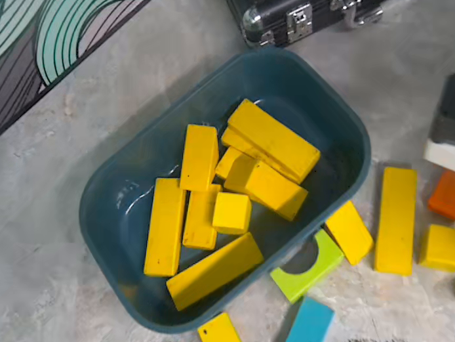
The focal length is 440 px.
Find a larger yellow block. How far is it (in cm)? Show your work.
Location: (395, 243)
Edge pixels: (392, 273), (399, 168)
Size in the image = sqrt((399 - 392)**2 + (273 - 168)**2) = 105 px
Physical size ~ 8.9 cm
Depth = focal length * physical size / size in the image = 440 * 8.9 / 105 = 37.3 cm
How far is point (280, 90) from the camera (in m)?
0.444
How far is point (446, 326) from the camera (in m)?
0.370
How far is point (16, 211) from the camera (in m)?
0.471
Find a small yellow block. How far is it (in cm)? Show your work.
Location: (167, 197)
Edge pixels: (160, 276), (172, 178)
Size in the image = sqrt((172 - 160)**2 + (276 - 178)**2) = 99 px
Physical size ~ 8.8 cm
Depth = focal length * physical size / size in the image = 440 * 8.8 / 99 = 39.1 cm
